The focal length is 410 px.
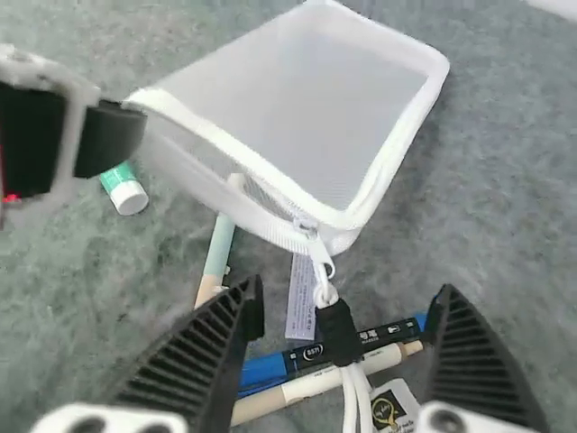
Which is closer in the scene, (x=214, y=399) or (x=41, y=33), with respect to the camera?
(x=214, y=399)

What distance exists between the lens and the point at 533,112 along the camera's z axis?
29.0 cm

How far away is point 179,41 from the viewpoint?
0.322 metres

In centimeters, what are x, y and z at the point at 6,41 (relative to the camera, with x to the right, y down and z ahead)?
(-23.5, -14.1, 32.5)

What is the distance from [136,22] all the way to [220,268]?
0.748ft

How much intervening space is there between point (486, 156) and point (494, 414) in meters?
0.230

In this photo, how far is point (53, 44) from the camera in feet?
1.058

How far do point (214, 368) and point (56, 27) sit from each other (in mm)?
354

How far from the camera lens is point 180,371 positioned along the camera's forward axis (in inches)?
3.45

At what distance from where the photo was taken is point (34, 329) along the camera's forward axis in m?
0.229

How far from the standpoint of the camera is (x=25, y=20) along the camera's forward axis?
33.6 centimetres

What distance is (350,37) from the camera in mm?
312

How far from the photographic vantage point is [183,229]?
25.4 centimetres

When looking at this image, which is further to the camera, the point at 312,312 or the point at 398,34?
the point at 398,34

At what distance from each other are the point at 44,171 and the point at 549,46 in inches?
14.15

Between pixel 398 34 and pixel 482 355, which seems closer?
pixel 482 355

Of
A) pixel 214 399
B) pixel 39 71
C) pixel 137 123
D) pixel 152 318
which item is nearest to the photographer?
pixel 214 399

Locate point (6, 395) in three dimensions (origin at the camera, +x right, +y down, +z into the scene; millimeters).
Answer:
(-155, 95, 214)

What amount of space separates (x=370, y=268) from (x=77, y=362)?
6.74 inches

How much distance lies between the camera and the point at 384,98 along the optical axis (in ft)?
0.943

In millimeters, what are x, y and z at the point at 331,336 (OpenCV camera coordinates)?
(15, 54, 183)

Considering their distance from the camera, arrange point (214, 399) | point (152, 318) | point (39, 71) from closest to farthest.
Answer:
point (214, 399) < point (39, 71) < point (152, 318)

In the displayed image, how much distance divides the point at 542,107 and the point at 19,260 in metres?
0.362
